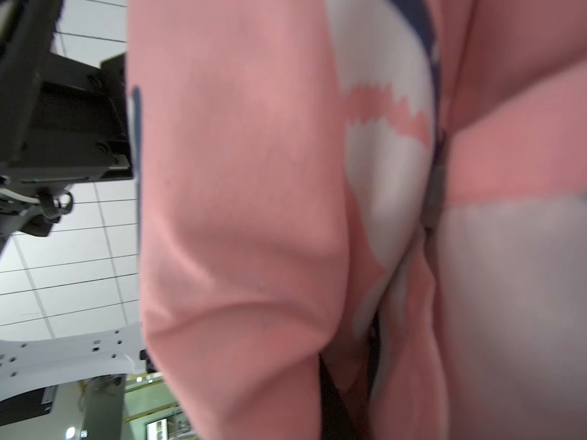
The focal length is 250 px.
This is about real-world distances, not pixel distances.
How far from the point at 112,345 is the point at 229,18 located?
0.448 meters

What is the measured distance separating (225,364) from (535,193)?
76mm

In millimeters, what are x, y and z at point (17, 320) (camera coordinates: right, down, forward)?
(-756, 255, 648)

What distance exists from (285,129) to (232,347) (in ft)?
0.171

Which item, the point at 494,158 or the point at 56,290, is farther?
the point at 56,290

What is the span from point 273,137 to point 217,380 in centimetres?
5.7

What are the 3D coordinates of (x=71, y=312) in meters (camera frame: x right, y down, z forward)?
(-0.643, 0.249, 0.692)

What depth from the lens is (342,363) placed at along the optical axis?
9.1 cm

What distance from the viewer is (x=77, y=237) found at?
61.7 cm

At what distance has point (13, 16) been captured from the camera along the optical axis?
0.236 feet

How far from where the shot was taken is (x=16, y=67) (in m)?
0.074

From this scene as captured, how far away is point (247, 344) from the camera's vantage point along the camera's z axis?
0.211 feet

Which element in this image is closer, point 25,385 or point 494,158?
point 494,158

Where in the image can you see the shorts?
(245,191)

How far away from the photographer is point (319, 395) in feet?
0.231

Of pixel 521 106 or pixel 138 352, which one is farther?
pixel 138 352

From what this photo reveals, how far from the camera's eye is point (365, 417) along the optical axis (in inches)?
3.43

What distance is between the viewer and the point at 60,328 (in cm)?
70.1
